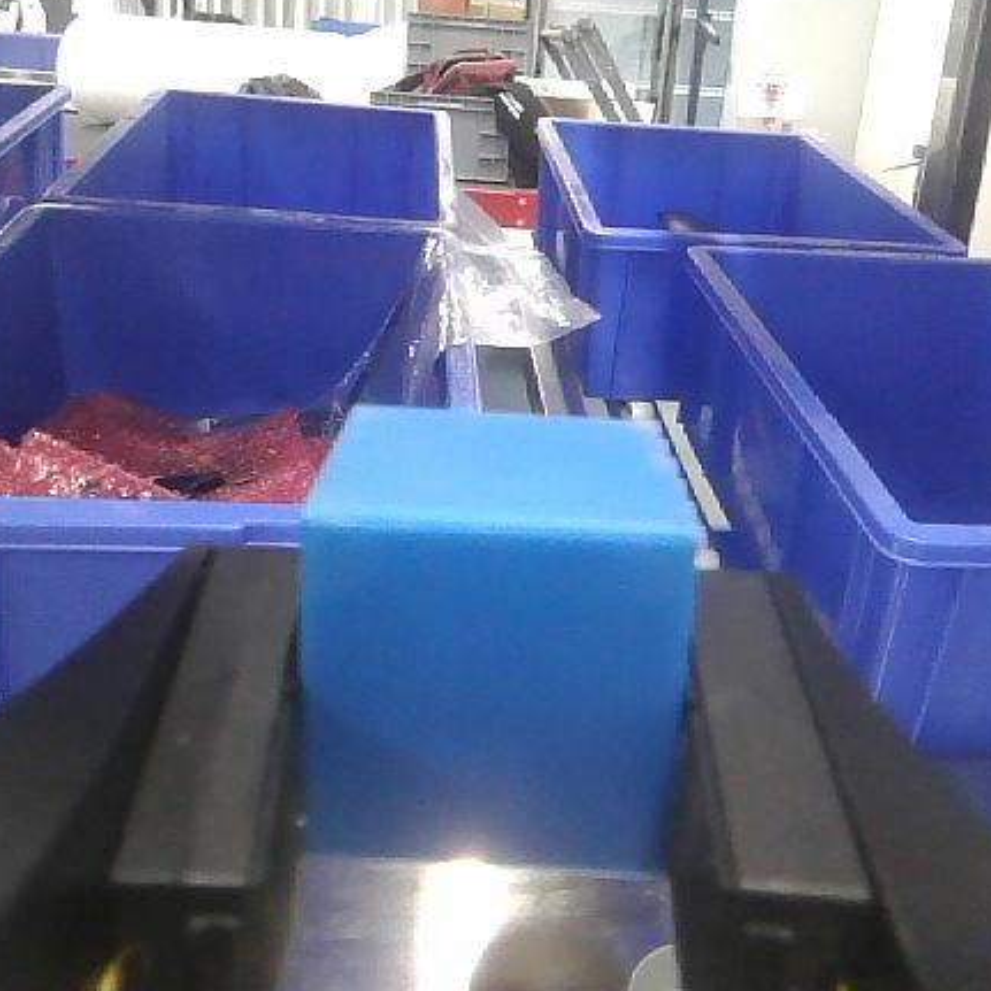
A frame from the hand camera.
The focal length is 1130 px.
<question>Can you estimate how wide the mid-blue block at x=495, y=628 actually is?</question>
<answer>around 3.3 cm</answer>
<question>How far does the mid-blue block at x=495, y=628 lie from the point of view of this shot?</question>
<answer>around 9.5 cm</answer>
